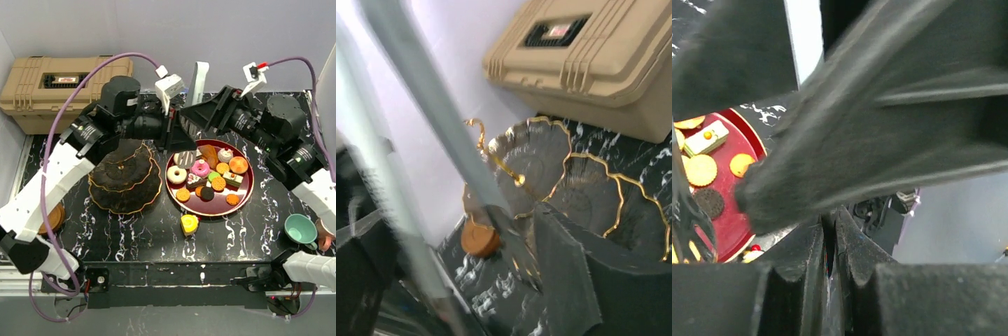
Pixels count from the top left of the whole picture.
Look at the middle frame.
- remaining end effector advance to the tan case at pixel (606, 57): 13 inches
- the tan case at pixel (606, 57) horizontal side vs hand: right
